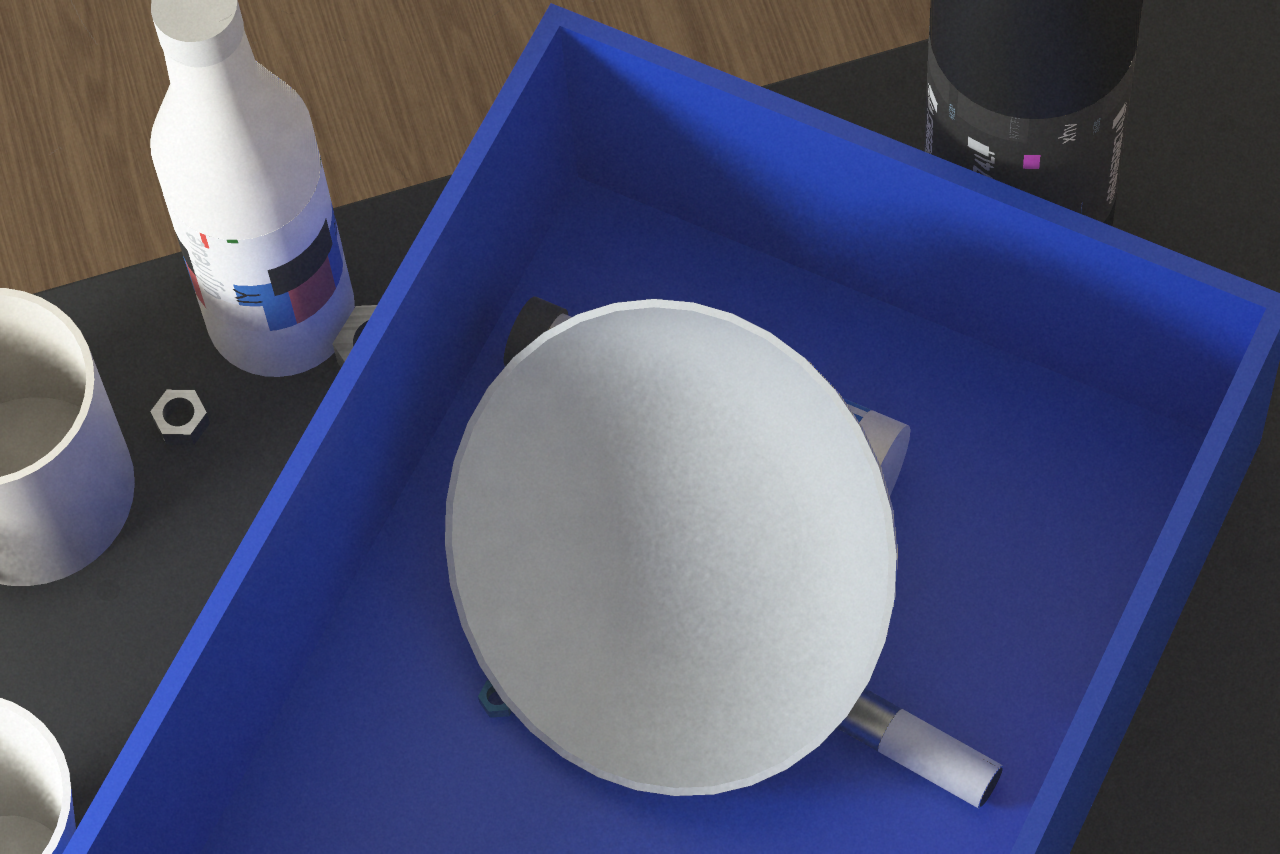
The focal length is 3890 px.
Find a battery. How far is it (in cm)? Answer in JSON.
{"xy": [922, 748], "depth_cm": 143.9}
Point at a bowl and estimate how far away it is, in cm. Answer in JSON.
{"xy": [671, 547], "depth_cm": 146.8}
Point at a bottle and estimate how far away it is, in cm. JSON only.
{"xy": [247, 195], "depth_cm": 141.2}
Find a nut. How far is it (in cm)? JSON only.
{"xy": [174, 404], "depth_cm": 153.1}
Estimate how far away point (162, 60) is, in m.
2.579
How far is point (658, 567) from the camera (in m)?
1.471
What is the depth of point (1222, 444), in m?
1.377
